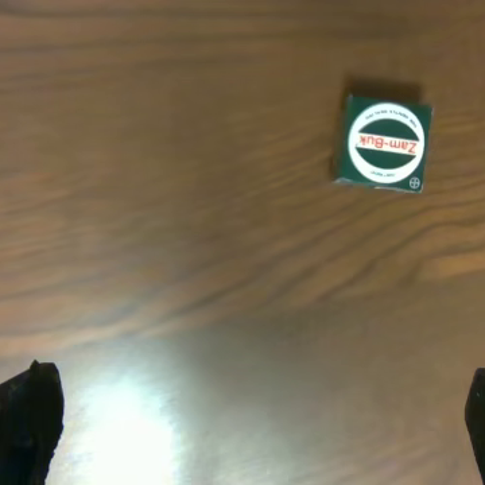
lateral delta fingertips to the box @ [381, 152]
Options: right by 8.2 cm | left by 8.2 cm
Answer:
right by 8.2 cm
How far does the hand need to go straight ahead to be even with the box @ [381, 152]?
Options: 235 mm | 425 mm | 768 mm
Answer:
235 mm
